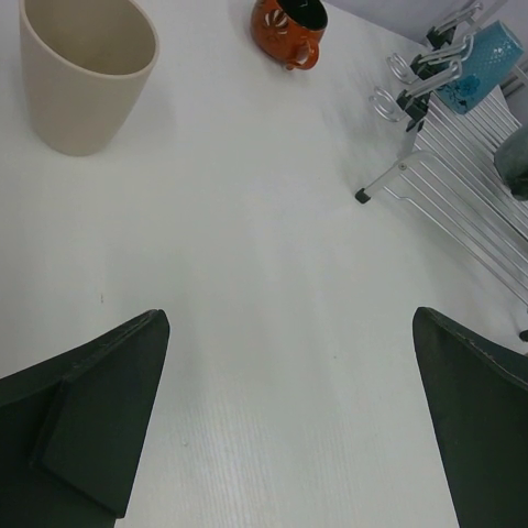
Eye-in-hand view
If the robot picked up the orange cup, would it need to carry it left or right to reach the beige tumbler?
a. right
b. left
b.
If a person carried the beige tumbler to the orange cup, would they be moving it farther from the camera or closer to the camera?
a. closer
b. farther
b.
